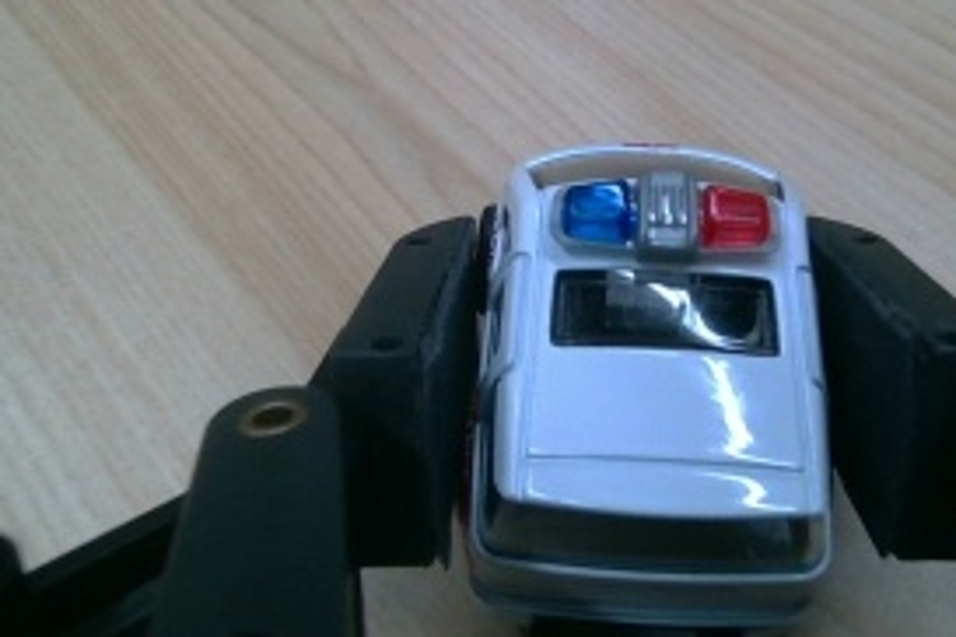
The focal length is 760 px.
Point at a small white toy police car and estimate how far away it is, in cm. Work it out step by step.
Location: (649, 519)
Edges: (478, 386), (824, 386)
Span in pixels = 824 − 478 = 346 px
Actual span ≈ 3.3 cm
Distance from the camera = focal length × actual span / span in pixels = 760 × 3.3 / 346 = 7.2 cm
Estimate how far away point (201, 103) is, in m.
0.137
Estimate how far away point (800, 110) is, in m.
0.136
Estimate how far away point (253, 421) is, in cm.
6.3
